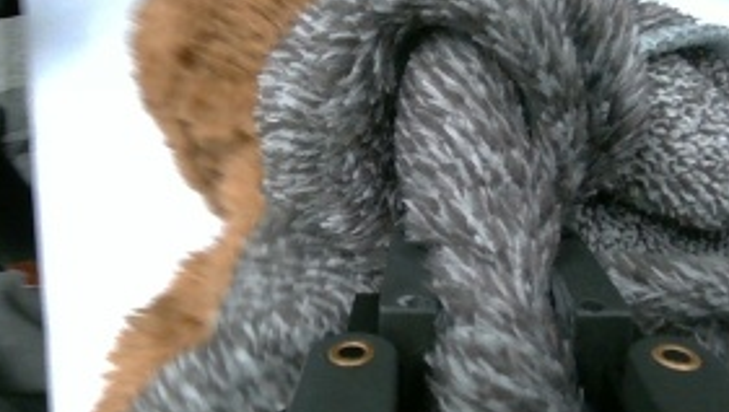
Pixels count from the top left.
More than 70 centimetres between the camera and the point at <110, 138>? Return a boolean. False
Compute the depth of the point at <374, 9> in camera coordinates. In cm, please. 8.8 centimetres
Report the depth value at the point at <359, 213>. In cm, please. 10.1 centimetres
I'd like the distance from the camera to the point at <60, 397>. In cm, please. 23.6 centimetres
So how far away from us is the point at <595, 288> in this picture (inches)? 3.1 inches
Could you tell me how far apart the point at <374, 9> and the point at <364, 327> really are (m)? 0.048 metres
